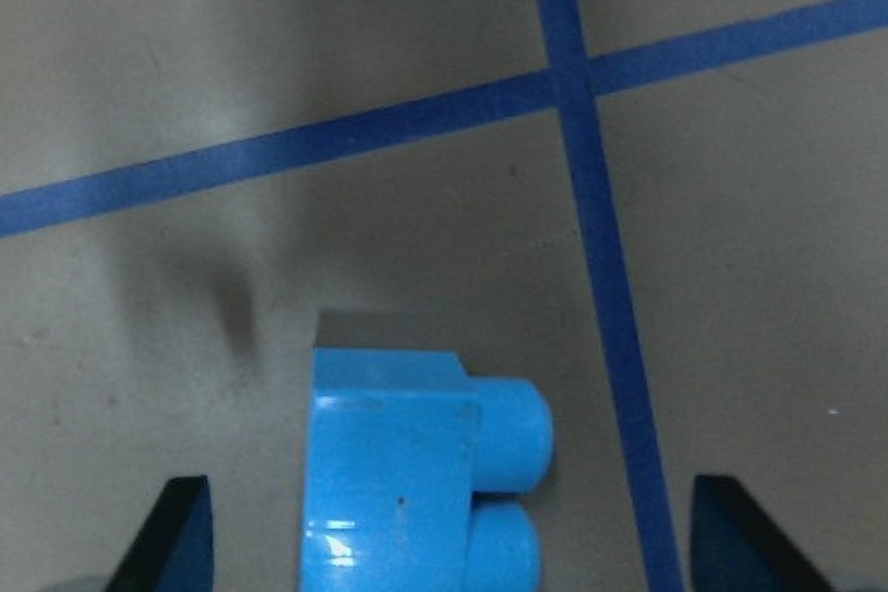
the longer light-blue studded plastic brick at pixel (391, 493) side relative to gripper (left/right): Left.
